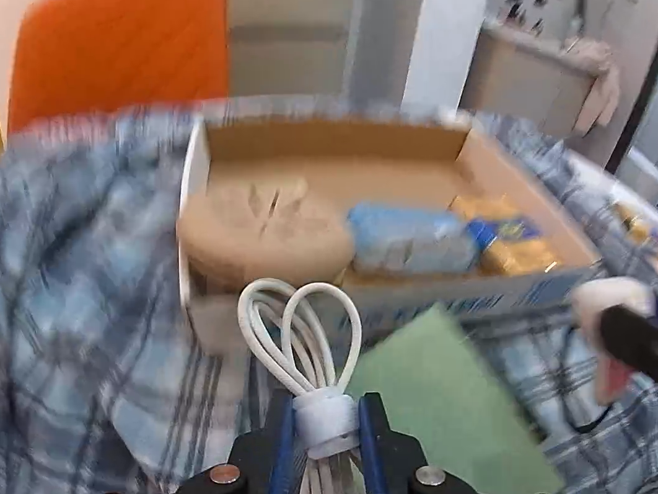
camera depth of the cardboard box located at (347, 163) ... 30.1 cm.
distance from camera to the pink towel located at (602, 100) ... 116.8 cm.
